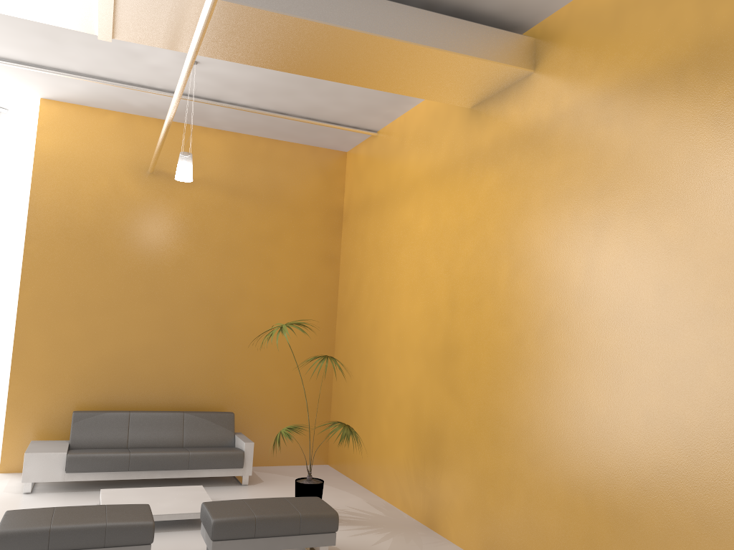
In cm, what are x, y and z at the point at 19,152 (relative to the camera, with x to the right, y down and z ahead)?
(-435, -153, 796)

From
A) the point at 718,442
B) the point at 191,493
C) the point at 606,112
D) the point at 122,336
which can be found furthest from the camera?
the point at 122,336

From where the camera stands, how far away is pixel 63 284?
25.4ft

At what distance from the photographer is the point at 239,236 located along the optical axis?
8.63 m

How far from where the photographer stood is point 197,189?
846 centimetres

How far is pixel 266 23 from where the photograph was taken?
4599mm

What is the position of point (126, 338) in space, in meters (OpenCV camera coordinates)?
(-3.02, 0.80, 8.00)

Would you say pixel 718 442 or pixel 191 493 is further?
pixel 191 493

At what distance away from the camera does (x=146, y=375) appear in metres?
8.06

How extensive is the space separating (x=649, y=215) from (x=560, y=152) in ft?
3.51

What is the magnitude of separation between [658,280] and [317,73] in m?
3.23

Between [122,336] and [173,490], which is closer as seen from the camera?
[173,490]

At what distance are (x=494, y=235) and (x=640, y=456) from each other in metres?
2.31

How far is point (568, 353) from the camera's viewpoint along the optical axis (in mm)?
4596

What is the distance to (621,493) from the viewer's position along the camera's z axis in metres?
4.03

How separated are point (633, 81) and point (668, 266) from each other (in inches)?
51.3

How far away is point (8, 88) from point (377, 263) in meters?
4.86

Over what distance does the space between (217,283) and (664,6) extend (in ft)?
20.2

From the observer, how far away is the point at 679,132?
387cm

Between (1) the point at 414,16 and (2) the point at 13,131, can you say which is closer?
(1) the point at 414,16

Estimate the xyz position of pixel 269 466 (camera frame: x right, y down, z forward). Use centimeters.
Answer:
(-131, 259, 858)

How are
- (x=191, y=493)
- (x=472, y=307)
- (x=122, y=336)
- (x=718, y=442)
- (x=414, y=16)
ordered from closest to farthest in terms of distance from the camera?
(x=718, y=442)
(x=414, y=16)
(x=472, y=307)
(x=191, y=493)
(x=122, y=336)

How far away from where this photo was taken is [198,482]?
24.5 feet
